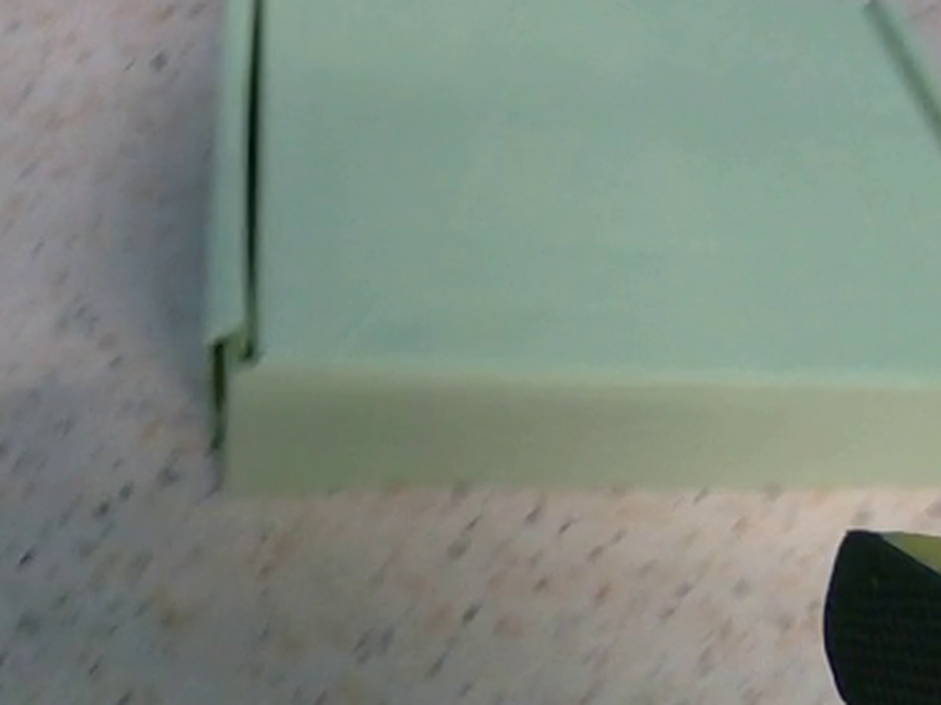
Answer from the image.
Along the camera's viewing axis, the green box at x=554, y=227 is 16.7 cm out.
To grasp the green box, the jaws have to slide right.
